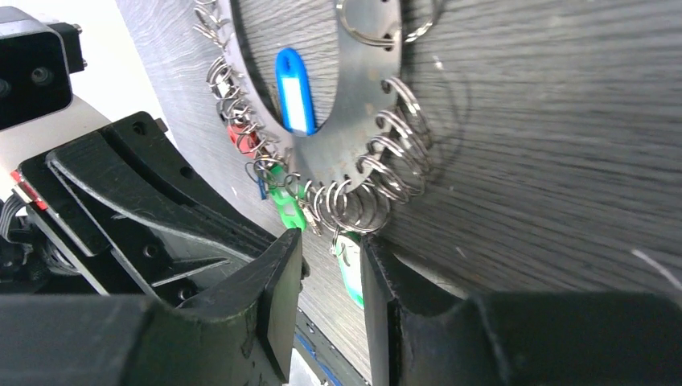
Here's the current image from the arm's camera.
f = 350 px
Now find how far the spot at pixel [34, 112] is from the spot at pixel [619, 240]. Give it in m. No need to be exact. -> about 0.23 m
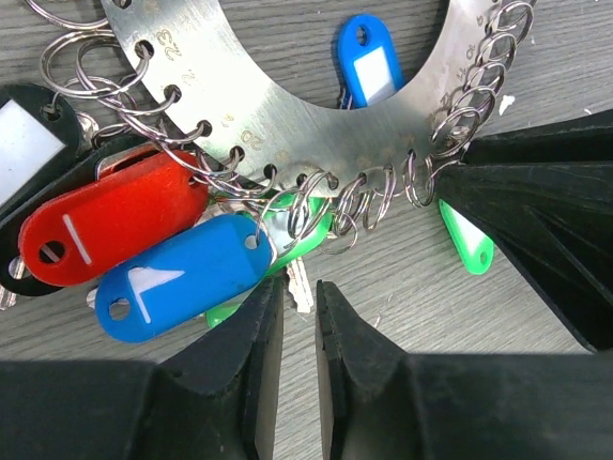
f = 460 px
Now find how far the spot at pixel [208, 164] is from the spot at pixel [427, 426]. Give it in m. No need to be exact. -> about 0.10 m
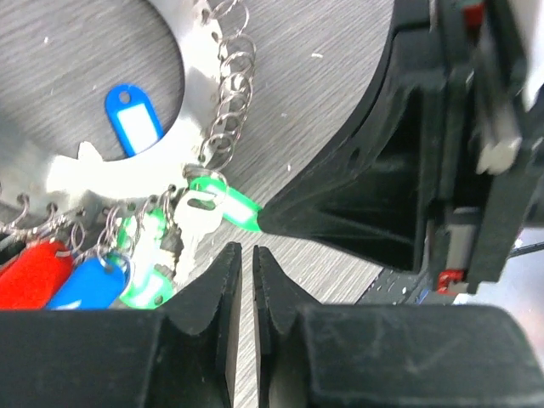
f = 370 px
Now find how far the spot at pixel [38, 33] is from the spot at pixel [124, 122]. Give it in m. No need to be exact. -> about 0.05 m
